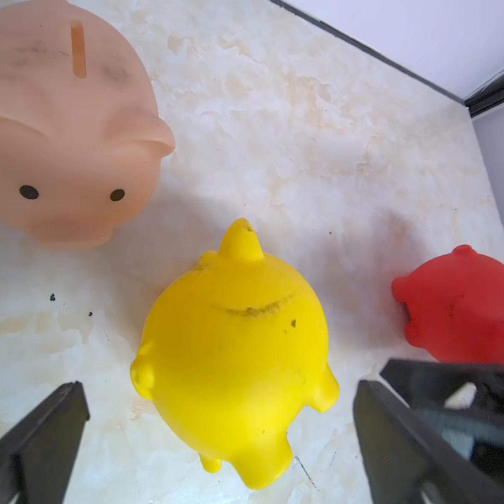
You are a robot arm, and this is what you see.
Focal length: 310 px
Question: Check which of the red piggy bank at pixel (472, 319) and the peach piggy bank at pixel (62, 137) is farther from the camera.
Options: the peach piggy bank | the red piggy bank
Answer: the red piggy bank

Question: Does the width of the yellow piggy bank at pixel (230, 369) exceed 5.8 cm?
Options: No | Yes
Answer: Yes

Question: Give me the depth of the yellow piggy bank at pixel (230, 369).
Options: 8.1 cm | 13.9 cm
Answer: 13.9 cm

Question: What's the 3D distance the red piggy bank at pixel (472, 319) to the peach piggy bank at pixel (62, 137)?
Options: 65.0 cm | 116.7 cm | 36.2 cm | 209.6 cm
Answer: 36.2 cm

